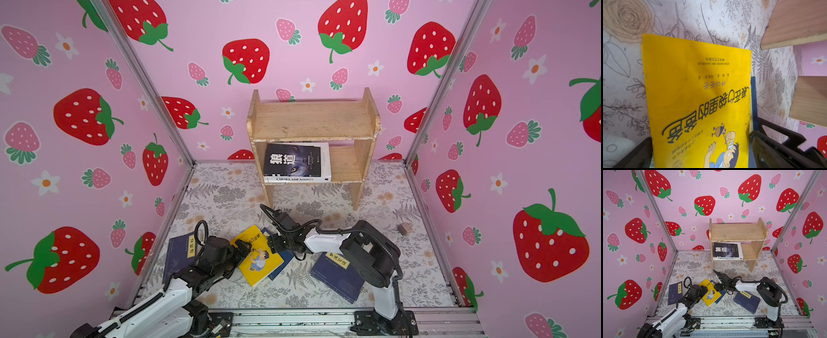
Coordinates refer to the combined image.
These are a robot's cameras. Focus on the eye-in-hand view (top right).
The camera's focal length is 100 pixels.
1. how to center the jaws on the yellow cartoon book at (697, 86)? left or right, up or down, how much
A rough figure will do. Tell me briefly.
About 0 centimetres to the left and 4 centimetres up.
